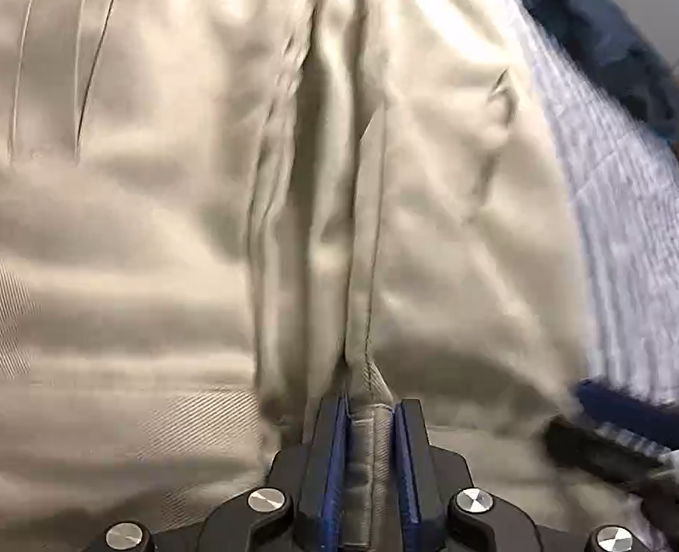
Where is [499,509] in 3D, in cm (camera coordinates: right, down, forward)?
(2.9, 4.2, 7.2)

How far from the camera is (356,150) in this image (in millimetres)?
180

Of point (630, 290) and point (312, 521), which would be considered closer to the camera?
point (312, 521)

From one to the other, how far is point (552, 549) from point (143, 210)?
13.4 cm

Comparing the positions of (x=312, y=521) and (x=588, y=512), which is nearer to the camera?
(x=312, y=521)

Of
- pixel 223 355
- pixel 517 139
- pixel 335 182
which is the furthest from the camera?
pixel 517 139

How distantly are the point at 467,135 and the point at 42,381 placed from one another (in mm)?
204

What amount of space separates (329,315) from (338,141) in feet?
0.24

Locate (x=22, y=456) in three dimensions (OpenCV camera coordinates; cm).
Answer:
(-7.9, 4.2, 8.6)

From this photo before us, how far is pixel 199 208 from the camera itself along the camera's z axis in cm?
14.0

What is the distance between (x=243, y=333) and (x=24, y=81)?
0.340 ft

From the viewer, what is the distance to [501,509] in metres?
0.07

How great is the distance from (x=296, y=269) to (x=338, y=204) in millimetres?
29

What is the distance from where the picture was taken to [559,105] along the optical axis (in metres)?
0.36

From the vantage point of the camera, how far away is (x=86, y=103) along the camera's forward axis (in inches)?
4.69

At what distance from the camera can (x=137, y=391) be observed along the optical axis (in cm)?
10.8

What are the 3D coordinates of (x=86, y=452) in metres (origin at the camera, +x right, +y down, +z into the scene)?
(-0.064, 0.043, 0.096)

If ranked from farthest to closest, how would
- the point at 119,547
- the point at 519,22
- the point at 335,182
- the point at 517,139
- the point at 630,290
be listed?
the point at 519,22, the point at 630,290, the point at 517,139, the point at 335,182, the point at 119,547

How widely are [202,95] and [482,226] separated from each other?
12.6 centimetres

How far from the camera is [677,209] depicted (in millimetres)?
452

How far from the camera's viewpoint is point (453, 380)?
0.16 meters

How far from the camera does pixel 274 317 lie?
14.4cm
